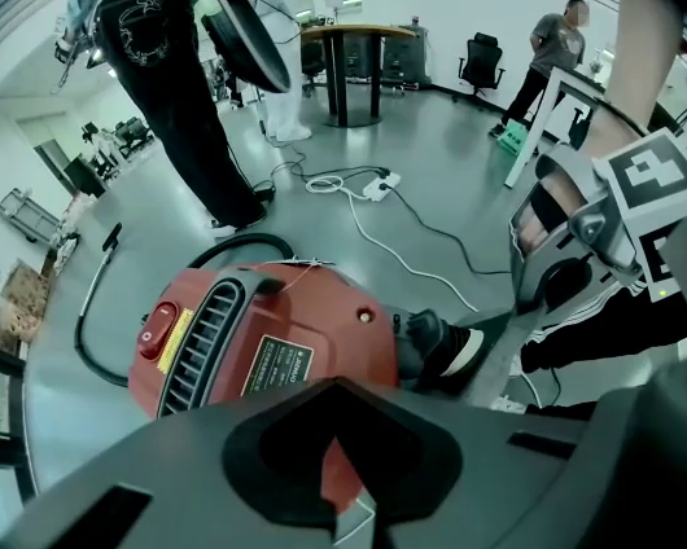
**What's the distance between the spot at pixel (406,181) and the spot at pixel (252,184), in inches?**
32.6 in.

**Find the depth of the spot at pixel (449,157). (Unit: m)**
1.085 m.

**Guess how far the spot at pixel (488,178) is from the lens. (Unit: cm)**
97.4 cm.

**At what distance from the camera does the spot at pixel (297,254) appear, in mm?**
710 mm.

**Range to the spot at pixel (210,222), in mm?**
785 mm.

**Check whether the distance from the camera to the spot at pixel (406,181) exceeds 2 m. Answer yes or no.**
No.

